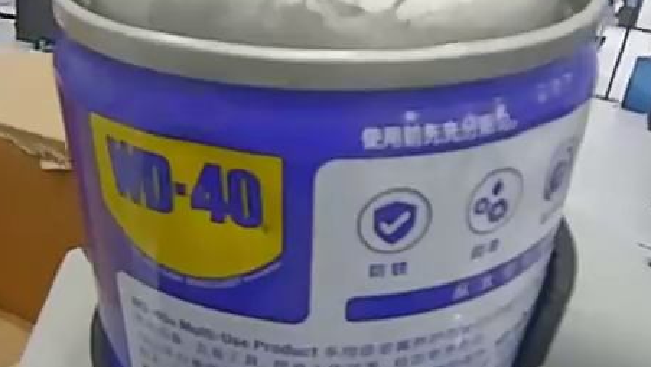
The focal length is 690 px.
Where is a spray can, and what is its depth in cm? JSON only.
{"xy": [328, 64], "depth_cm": 6.0}
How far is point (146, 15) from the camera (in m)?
0.07
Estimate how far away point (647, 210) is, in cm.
311.5
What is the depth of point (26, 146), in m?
0.49
